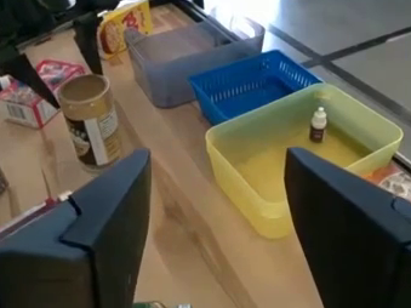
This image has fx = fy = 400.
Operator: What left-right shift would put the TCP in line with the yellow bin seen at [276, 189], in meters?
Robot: right 0.087 m
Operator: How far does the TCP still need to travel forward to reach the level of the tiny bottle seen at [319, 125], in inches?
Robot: around 13.7 in
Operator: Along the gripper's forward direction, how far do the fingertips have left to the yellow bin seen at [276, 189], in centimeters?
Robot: around 28.9 cm
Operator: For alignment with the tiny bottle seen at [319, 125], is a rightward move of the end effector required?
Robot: yes
